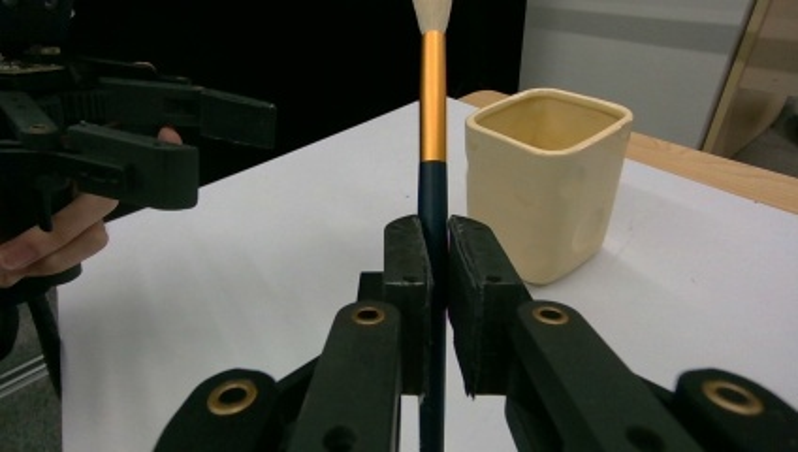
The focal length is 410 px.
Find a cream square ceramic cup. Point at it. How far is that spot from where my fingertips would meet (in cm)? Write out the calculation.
Where the fingertips would meet: at (430, 249), depth ≈ 11.2 cm
Cream square ceramic cup: at (546, 138), depth ≈ 30.9 cm
Forward = object depth - fingertip depth = 30.9 - 11.2 = 19.7 cm
Right of the fingertips ≈ 10.4 cm
Down from the fingertips ≈ -7.3 cm
Total distance = √(forward² + right² + down²) = √(19.7² + 10.4² + (-7.3)²) = 23.4 cm
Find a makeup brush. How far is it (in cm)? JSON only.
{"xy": [433, 177], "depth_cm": 8.9}
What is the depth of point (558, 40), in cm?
140.7
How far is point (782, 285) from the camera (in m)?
0.264
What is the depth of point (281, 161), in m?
0.502
